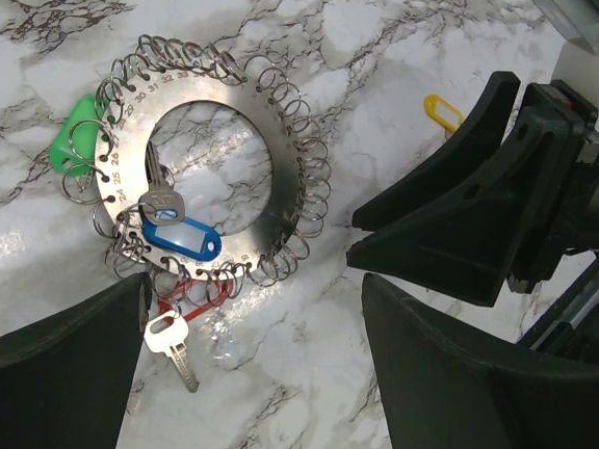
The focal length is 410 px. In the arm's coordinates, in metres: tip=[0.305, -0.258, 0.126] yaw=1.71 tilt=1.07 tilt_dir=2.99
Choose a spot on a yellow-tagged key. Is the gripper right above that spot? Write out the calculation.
Yellow-tagged key: at (437, 107)
Where the gripper would land: (176, 283)
Error right in the image ≈ 0.230 m
Error up in the image ≈ 0.156 m
Image right, in the arm's axes = (cos(yaw), sin(yaw)) = (cos(1.71), sin(1.71)) = (-0.139, 0.990)
Image up, in the arm's axes = (-sin(yaw), cos(yaw)) = (-0.990, -0.139)
Move = error right × image right + error up × image up = 0.230 × (-0.139, 0.990) + 0.156 × (-0.990, -0.139) = (-0.186, 0.206) m
Goal = tip + move = (0.305, -0.258) + (-0.186, 0.206) = (0.119, -0.052) m
Length of the move = √((-0.186)² + 0.206²) = 0.278 m
Lined up (within 0.02 m)? 0.278 ≥ 0.02, so no
